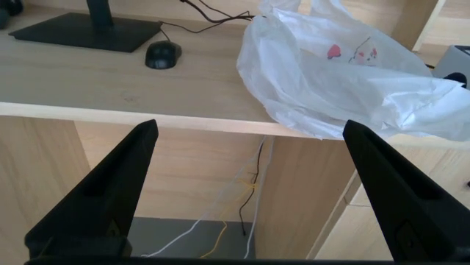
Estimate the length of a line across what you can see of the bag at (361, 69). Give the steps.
True size ≈ 24.4 cm
Edges: (237, 68), (429, 70)
Apparent size = √((429 − 237)² + (70 − 68)²) = 192 px
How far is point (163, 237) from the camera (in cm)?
107.8
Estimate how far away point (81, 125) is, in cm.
83.7
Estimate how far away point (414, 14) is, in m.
0.609
